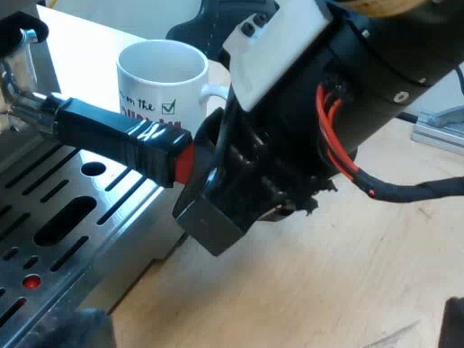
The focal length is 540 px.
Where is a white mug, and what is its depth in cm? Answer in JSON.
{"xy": [165, 87], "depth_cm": 45.8}
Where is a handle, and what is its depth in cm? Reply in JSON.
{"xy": [147, 146], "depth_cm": 27.5}
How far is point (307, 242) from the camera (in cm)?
47.5
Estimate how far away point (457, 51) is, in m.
0.196
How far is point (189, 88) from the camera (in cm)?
46.9
